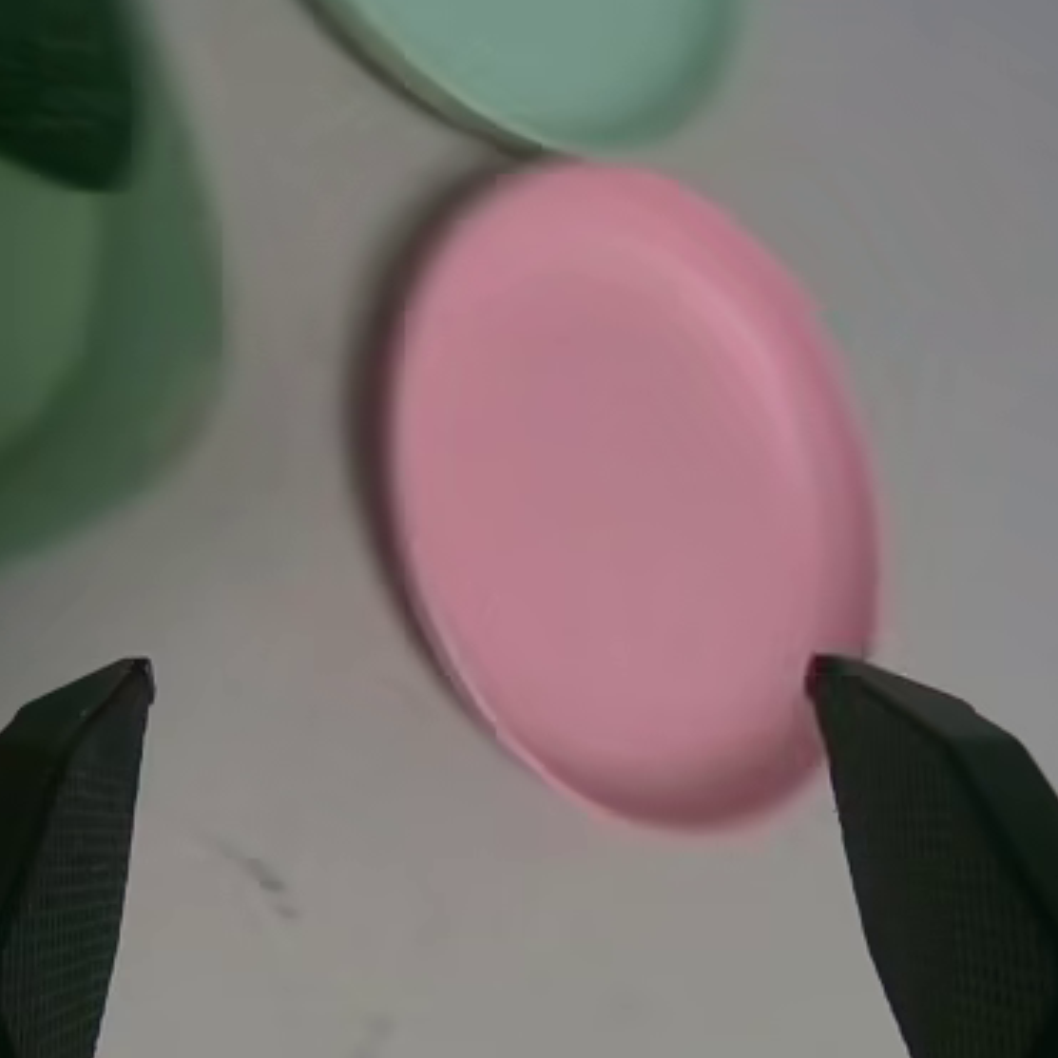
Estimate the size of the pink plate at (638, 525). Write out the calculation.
Actual size ~ 19.0 cm
Edge pixels: (526, 175), (734, 821)
Apparent size = sqrt((734 - 526)**2 + (821 - 175)**2) = 679 px
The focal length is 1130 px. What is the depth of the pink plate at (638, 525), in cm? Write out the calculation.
Distance = focal length * actual size / apparent size = 1130 * 19.0 / 679 = 31.6 cm
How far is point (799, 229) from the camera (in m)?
0.383
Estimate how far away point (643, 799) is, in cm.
31.1
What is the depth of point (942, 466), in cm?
41.2
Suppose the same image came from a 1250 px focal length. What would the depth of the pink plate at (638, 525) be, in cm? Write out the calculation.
Distance = focal length * actual size / apparent size = 1250 * 19.0 / 679 = 35.0 cm
